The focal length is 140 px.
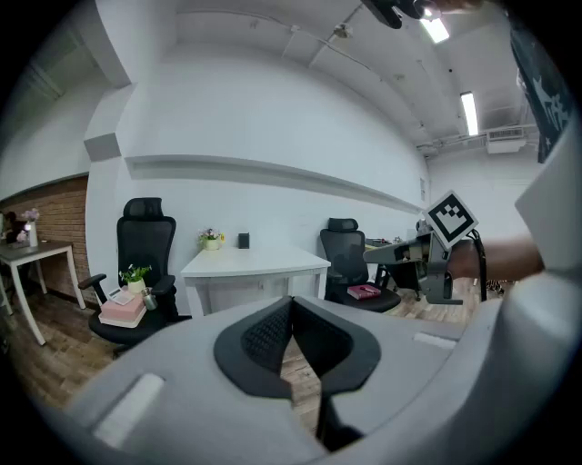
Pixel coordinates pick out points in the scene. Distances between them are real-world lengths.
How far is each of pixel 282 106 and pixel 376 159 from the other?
146.2 cm

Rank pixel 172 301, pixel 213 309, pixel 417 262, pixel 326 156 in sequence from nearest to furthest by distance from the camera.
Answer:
1. pixel 417 262
2. pixel 172 301
3. pixel 213 309
4. pixel 326 156

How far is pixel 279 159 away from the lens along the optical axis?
3.594 ft

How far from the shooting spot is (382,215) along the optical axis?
78.98 inches

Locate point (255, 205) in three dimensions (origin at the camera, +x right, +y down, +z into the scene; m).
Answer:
(-0.325, -0.227, 1.196)

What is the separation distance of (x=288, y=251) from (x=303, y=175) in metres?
0.801

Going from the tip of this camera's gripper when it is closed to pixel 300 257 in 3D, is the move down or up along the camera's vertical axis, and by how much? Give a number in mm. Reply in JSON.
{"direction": "down", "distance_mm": 126}

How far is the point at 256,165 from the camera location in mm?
1120

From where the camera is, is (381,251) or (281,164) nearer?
(381,251)

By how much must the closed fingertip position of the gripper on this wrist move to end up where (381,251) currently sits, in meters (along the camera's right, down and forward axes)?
(0.141, -0.020, 0.093)

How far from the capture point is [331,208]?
5.069 feet

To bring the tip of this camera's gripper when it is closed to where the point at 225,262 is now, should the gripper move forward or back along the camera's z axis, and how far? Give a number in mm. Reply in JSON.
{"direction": "forward", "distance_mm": 614}

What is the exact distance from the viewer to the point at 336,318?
0.235 feet

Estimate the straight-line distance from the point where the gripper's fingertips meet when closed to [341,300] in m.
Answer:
0.962

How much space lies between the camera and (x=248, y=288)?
121.7 centimetres

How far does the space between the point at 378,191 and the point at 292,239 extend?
4.693 ft

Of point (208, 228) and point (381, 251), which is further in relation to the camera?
point (208, 228)

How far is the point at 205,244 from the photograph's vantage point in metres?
0.945

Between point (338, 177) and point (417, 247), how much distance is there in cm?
138.3

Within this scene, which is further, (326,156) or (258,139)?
(326,156)

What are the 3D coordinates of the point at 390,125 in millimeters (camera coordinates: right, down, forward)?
(1911, -2034, 1910)

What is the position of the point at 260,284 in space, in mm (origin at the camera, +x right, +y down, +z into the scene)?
(-299, 524, 1264)

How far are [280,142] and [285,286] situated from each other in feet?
4.572

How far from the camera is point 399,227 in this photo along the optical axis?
91.38 inches

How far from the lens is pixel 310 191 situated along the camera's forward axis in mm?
1413

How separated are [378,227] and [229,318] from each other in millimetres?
2390

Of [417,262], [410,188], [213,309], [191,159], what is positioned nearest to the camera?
[417,262]
